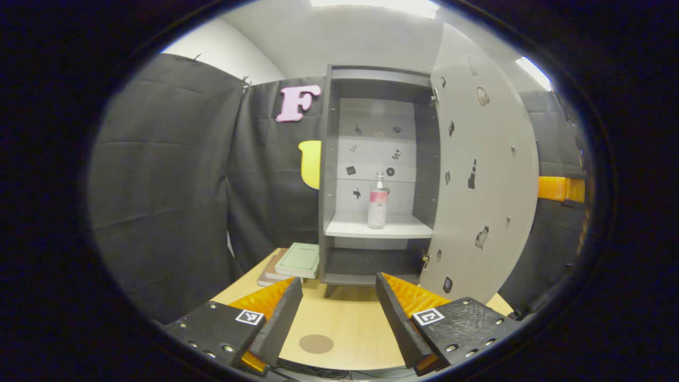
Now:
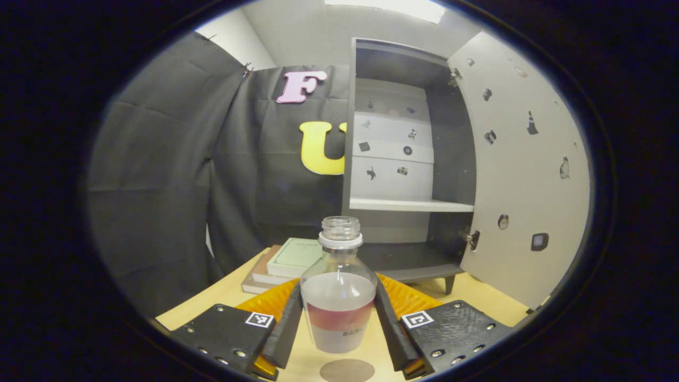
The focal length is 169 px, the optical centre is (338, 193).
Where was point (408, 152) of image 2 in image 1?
[391, 173]
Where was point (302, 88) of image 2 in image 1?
[298, 105]
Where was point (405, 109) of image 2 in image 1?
[391, 129]
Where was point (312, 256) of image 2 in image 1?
[310, 260]
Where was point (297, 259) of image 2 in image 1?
[299, 262]
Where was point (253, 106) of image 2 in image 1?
[256, 126]
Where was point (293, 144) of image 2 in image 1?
[294, 162]
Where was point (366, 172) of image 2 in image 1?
[352, 192]
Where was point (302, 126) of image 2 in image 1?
[301, 145]
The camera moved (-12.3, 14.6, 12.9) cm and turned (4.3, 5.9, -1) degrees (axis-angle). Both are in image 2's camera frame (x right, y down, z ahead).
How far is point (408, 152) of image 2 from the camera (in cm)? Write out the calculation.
Match in image 1: (391, 173)
Lens distortion: too large to triangulate
Depth ≈ 63.4 cm
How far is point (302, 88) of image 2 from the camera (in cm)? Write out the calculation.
Match in image 1: (298, 105)
Lens distortion: too large to triangulate
Depth ≈ 84.9 cm
